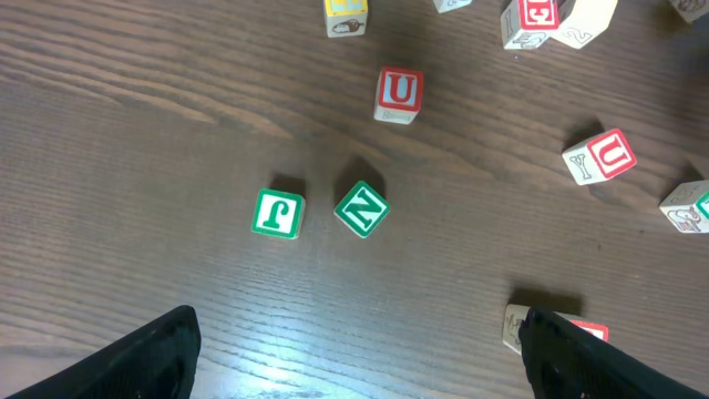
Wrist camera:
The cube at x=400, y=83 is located 200 millimetres from the end effector's fingertips.
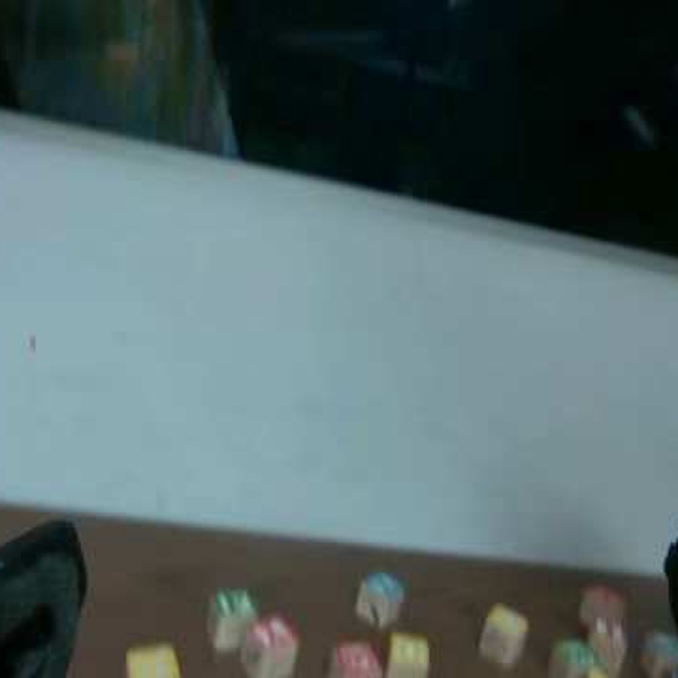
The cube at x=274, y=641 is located 410 millimetres from the end effector's fingertips.
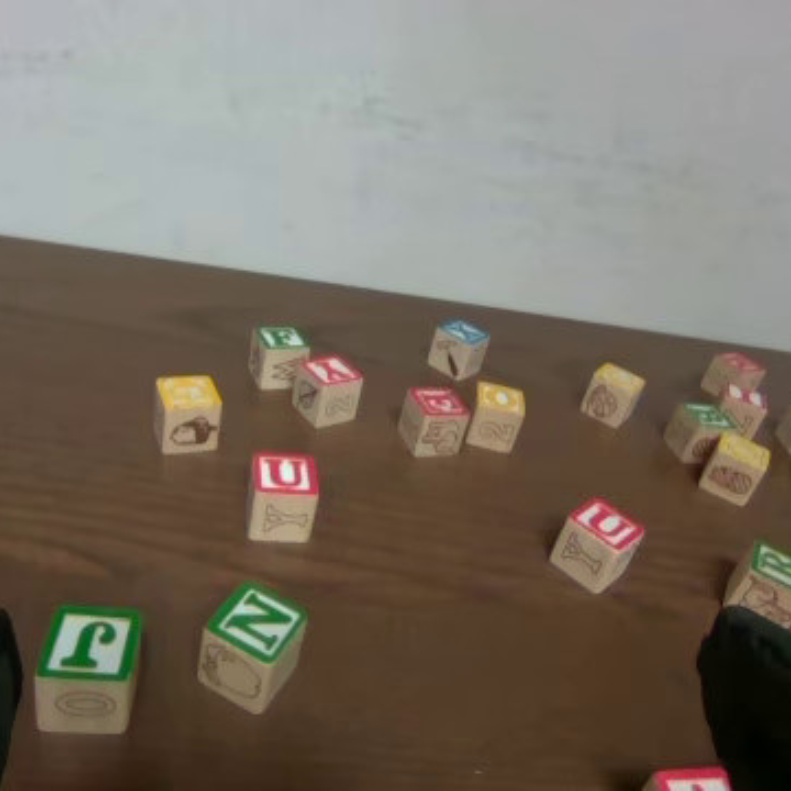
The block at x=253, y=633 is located 175 millimetres from the end effector's fingertips.
